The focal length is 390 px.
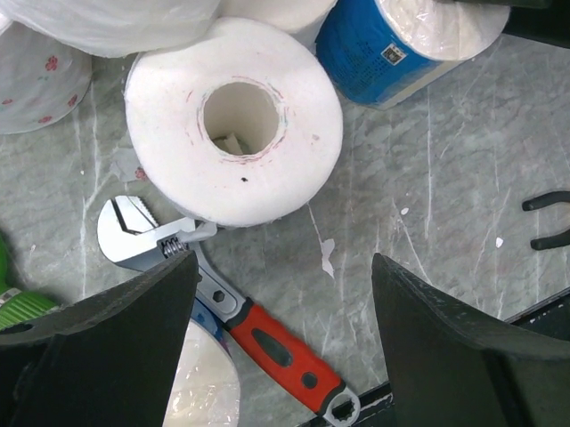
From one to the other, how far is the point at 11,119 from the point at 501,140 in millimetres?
412

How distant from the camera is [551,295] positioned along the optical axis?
14.79 inches

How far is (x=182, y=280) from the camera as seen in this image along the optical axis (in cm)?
12.9

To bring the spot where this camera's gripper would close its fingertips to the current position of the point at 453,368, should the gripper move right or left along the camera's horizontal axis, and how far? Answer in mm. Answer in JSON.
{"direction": "right", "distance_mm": 33}

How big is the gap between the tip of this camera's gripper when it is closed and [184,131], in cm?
8.8

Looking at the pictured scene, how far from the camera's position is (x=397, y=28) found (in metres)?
0.24

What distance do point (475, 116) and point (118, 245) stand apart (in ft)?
1.11

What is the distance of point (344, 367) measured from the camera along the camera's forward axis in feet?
1.05

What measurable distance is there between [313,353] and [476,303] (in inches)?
6.62

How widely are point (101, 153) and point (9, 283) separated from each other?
0.11 meters

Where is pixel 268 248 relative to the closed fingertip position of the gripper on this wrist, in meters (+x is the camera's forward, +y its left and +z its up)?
(0.164, 0.013, -0.010)

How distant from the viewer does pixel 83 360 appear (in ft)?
0.23

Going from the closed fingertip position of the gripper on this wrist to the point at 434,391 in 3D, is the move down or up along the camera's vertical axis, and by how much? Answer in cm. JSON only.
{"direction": "down", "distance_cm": 2.1}

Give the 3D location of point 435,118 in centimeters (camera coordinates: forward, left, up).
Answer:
(35.8, -14.3, 9.0)

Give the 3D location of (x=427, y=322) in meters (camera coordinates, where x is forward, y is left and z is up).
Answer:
(0.087, -0.033, -0.025)

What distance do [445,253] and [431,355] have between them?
0.955 feet

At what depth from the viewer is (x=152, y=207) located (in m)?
0.29

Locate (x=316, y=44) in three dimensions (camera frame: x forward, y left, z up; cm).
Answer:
(32.5, -2.7, 14.3)

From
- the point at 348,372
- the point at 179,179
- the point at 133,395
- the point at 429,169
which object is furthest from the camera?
the point at 429,169

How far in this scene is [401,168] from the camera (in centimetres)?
34.6

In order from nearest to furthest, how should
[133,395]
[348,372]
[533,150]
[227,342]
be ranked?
[133,395]
[227,342]
[348,372]
[533,150]

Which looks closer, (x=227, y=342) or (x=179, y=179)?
(x=179, y=179)

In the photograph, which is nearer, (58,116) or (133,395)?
(133,395)

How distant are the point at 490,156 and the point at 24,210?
40.1cm

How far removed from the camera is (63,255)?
280 mm

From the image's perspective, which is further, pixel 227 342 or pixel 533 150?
pixel 533 150

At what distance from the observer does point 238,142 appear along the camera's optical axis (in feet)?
0.98
